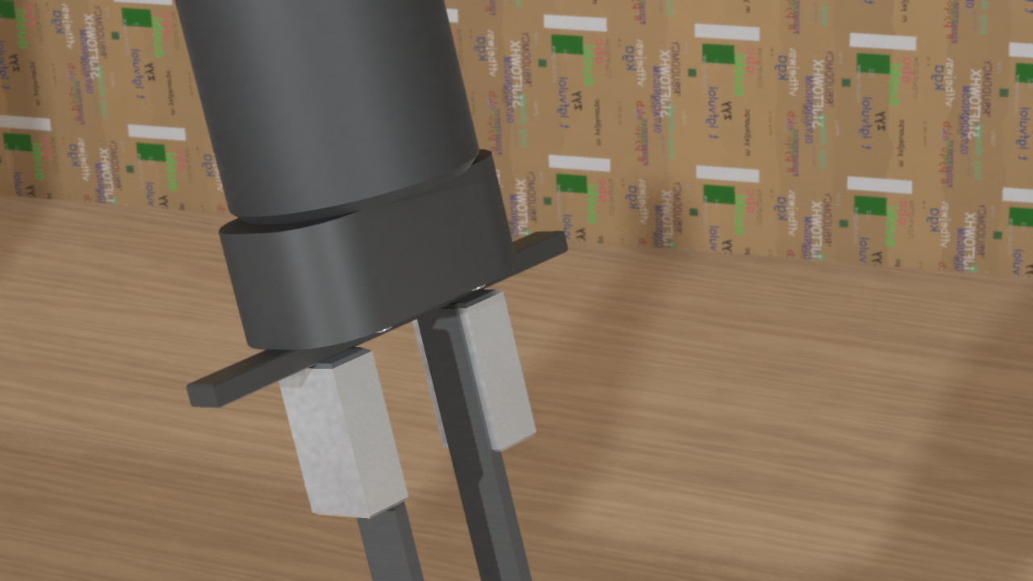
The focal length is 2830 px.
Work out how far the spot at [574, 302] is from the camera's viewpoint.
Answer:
approximately 3.02 m
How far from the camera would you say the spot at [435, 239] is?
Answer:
approximately 0.71 m
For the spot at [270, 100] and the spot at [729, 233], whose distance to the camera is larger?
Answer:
the spot at [729, 233]
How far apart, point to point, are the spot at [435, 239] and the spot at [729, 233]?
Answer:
approximately 2.41 m
